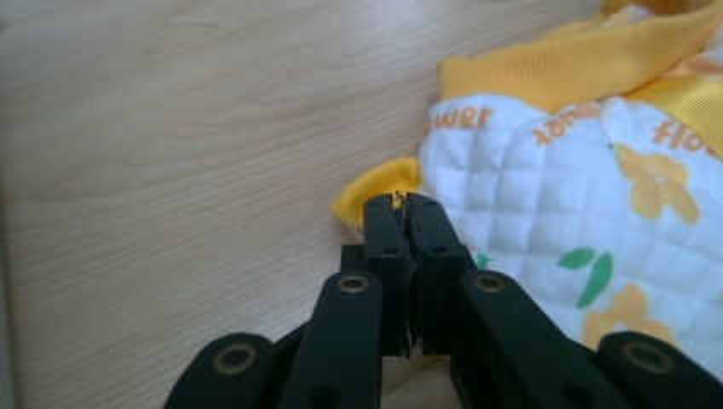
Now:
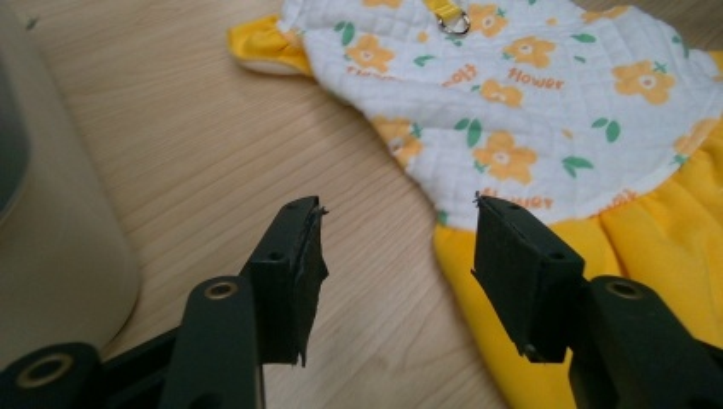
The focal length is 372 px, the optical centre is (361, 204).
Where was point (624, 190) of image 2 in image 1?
out of view
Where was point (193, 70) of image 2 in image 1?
[227, 170]
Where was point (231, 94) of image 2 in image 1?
[288, 242]
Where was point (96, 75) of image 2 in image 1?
[69, 159]
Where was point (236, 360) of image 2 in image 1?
on the gripper
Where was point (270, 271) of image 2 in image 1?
on the gripper
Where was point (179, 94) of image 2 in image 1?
[198, 227]
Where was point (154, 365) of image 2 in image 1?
on the gripper
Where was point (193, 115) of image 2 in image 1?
[217, 285]
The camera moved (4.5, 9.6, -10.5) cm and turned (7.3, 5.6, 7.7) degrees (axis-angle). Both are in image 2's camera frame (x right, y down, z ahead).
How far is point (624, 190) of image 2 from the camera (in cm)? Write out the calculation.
Match in image 1: out of view, so can't triangulate
Estimated depth ≈ 17.0 cm
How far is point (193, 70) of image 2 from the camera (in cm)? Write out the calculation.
Match in image 1: (227, 170)
Lens distortion: small
Without the rotation = (227, 170) rotated by (-7.3, -5.6, -7.7) degrees = (184, 238)
Disparity in y = 238 − 70 = 168 px
Pixels from centre = 238 − 204 = 34 px
Depth = (focal length × move down − pixels from centre × move ahead) / disparity = (372 × 9.6 − 34 × (-10.5)) / 168 = (3571.2 − (-357)) / 168 = 3928.2 / 168 = 23.4 cm
